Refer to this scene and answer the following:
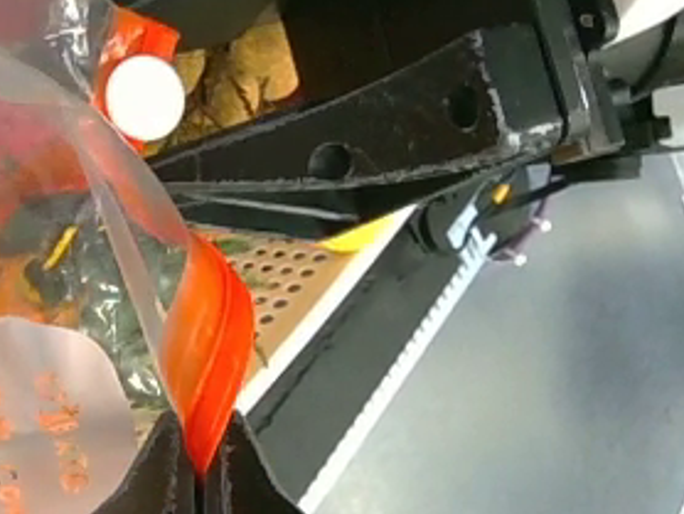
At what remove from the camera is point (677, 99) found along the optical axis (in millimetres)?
547

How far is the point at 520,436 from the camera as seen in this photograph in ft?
2.378

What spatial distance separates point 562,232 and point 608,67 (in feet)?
1.899

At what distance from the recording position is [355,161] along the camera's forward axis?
193mm

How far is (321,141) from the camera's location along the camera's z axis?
195 millimetres

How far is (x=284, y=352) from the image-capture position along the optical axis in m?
0.423

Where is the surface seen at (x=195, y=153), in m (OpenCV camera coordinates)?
(-0.032, -0.022, 0.207)

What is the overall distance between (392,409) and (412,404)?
0.021 metres

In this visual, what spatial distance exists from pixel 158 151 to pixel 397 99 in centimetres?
5.8

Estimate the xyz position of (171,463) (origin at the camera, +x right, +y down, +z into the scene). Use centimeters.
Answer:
(-2.1, 2.6, 11.7)

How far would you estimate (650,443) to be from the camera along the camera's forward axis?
0.880 metres

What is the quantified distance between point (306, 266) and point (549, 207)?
35.0 centimetres

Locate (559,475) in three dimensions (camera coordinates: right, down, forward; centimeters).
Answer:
(16.6, 17.0, 76.6)

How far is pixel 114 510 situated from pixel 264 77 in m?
0.264

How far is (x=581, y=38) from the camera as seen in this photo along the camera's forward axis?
17.9 cm

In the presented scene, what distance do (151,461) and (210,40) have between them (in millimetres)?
149

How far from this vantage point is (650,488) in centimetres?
88.1

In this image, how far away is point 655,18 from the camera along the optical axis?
0.593ft
